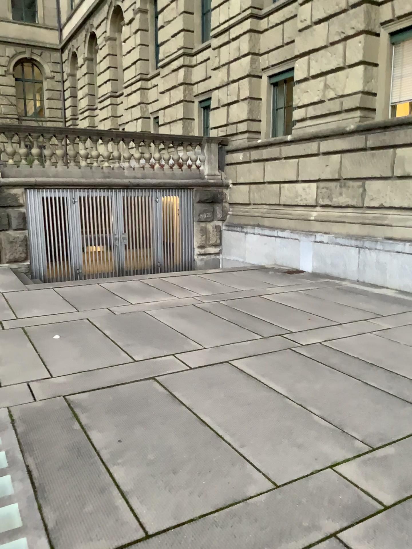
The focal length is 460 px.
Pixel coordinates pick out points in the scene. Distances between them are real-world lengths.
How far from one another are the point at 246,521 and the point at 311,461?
0.64m

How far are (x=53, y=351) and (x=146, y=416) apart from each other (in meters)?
1.61

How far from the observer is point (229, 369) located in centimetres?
404

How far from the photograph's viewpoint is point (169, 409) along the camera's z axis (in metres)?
3.27

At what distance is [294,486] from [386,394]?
1.43m

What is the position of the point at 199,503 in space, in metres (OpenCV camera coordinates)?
(-0.03, 1.17, 2.27)

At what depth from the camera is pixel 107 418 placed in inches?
123

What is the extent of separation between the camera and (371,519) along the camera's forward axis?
2172mm

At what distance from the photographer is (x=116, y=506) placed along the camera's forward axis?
2248mm

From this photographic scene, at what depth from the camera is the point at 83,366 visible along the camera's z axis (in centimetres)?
402

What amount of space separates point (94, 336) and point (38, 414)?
1690mm

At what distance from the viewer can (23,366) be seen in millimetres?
3996

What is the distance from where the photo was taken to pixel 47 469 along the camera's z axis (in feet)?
8.30

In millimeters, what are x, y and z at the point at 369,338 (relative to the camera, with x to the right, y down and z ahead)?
(1716, 737, 4766)

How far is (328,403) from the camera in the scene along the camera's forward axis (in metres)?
3.35

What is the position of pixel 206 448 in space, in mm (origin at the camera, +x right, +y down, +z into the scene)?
(5, 1093, 2766)
